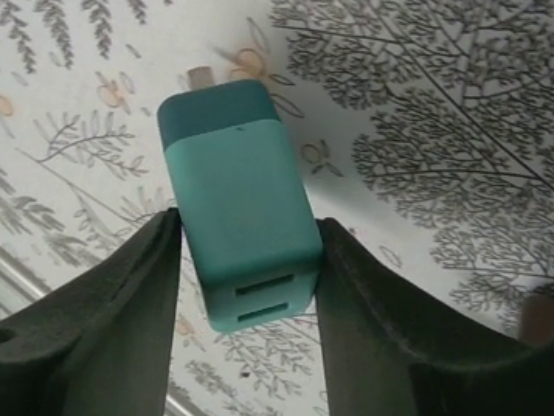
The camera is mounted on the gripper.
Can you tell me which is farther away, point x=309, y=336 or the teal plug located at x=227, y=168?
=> point x=309, y=336
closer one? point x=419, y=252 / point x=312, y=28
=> point x=312, y=28
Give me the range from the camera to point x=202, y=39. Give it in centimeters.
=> 15.6
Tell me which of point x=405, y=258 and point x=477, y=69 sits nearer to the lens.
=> point x=477, y=69
